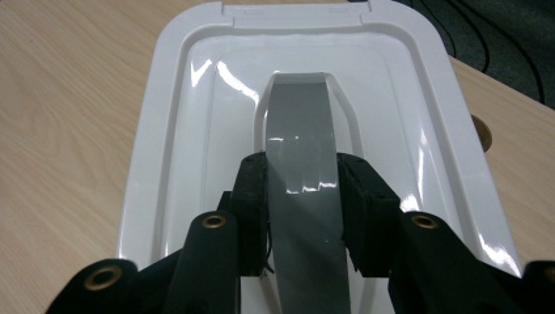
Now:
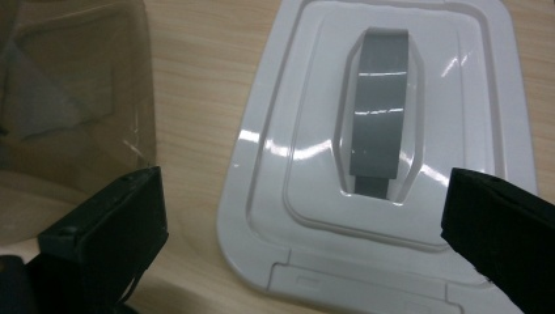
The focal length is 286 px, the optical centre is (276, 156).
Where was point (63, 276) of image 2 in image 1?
on the gripper
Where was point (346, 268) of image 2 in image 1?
out of view
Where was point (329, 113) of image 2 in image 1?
out of view
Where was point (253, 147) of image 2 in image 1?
out of view
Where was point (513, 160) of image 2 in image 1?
out of view
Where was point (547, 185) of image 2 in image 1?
out of view
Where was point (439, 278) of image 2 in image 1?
out of view
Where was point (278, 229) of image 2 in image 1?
out of view
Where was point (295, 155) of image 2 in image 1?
out of view
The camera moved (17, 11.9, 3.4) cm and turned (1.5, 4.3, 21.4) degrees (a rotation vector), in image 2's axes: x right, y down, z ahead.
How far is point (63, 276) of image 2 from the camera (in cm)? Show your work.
Match in image 1: it moves with the camera, so can't triangulate
Depth by eye: about 5.5 cm
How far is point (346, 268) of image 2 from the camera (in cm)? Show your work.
Match in image 1: out of view, so can't triangulate
Depth by eye: about 15.3 cm
